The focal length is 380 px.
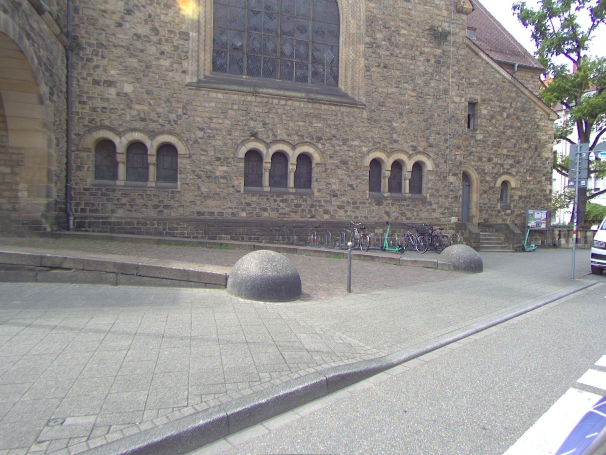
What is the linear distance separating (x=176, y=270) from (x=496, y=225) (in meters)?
16.1

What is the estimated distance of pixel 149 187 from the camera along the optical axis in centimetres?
1351

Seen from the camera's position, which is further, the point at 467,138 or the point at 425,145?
the point at 467,138

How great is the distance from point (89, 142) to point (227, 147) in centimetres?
470

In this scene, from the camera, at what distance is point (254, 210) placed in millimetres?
14605

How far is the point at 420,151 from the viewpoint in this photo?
16.5 metres

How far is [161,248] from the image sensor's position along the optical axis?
10.6 metres

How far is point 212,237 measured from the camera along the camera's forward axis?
14079mm

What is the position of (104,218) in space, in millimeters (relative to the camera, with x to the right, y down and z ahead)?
(-6922, -281, 13047)

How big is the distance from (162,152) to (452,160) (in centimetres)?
1236

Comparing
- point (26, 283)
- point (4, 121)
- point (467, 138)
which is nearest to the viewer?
point (26, 283)

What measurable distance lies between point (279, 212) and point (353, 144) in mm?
4158

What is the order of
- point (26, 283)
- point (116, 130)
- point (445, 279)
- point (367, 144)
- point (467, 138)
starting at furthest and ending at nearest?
point (467, 138) > point (367, 144) > point (116, 130) > point (445, 279) > point (26, 283)

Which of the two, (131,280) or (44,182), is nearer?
(131,280)

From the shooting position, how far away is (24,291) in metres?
5.78

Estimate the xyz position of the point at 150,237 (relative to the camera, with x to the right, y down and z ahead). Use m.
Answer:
(-4.80, 0.30, 11.79)

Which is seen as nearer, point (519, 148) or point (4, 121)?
point (4, 121)

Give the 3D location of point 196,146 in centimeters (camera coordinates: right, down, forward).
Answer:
(-396, -288, 1392)

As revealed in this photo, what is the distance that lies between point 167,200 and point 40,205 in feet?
12.7

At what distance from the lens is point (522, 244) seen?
54.5ft

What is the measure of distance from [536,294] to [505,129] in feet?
45.1

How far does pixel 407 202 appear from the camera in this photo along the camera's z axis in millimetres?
16434

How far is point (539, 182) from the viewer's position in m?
19.8
